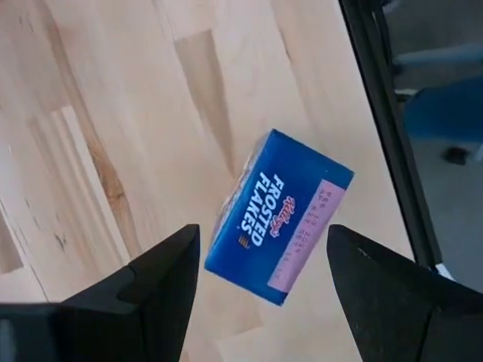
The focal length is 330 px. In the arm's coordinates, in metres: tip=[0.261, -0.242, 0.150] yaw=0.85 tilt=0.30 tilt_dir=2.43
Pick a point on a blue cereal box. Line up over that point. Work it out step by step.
Blue cereal box: pixel (279, 215)
Spot straight below the gripper: (261, 222)
Offset right in the image ≈ 0.008 m
Offset up in the image ≈ 0.003 m
Image right, in the arm's axes = (cos(yaw), sin(yaw)) = (cos(0.85), sin(0.85)) = (0.660, 0.751)
Image up, in the arm's axes = (-sin(yaw), cos(yaw)) = (-0.751, 0.660)
Move = offset right × image right + offset up × image up = 0.008 × (0.660, 0.751) + 0.003 × (-0.751, 0.660) = (0.003, 0.008) m
Goal = tip + move = (0.261, -0.242) + (0.003, 0.008) = (0.264, -0.234) m
Distance to move = √(0.003² + 0.008²) = 0.009 m
Already lined up (within 0.02 m)? 0.009 < 0.02, so yes
